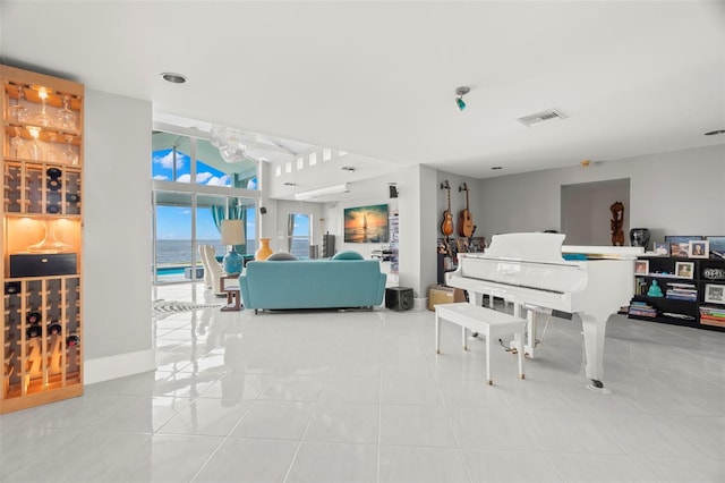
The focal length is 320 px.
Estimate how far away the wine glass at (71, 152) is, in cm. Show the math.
Edges: (68, 135), (74, 165)
Actual size ~ 22.8 cm
Size in the image = sqrt((74 - 68)**2 + (165 - 135)**2) = 31 px
Depth = focal length * actual size / size in the image = 320 * 22.8 / 31 = 235.4 cm
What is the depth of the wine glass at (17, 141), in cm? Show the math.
Edges: (16, 127), (17, 158)
Actual size ~ 21.1 cm
Size in the image = sqrt((17 - 16)**2 + (158 - 127)**2) = 31 px
Depth = focal length * actual size / size in the image = 320 * 21.1 / 31 = 217.8 cm
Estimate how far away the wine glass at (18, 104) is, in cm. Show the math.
Edges: (18, 85), (22, 121)
Actual size ~ 24.5 cm
Size in the image = sqrt((22 - 18)**2 + (121 - 85)**2) = 36 px
Depth = focal length * actual size / size in the image = 320 * 24.5 / 36 = 217.8 cm
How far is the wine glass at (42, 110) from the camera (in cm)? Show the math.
Edges: (40, 87), (45, 126)
Actual size ~ 27.3 cm
Size in the image = sqrt((45 - 40)**2 + (126 - 87)**2) = 39 px
Depth = focal length * actual size / size in the image = 320 * 27.3 / 39 = 224.0 cm
